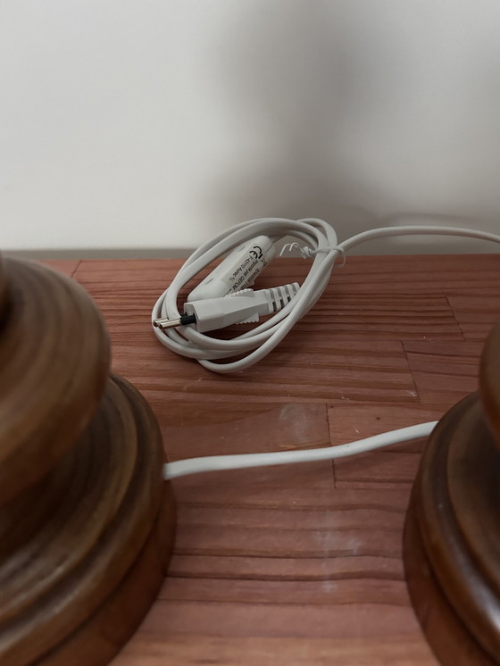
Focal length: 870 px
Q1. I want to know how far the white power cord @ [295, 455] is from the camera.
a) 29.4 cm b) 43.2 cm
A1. a

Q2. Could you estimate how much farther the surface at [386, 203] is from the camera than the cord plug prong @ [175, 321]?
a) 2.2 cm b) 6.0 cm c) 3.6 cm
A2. b

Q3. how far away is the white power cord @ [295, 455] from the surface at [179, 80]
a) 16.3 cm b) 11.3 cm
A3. a

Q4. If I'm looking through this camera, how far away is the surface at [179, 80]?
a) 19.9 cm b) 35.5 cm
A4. b

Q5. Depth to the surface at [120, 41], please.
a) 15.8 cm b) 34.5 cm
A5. b

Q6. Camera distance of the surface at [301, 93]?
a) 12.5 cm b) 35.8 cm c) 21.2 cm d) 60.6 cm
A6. b

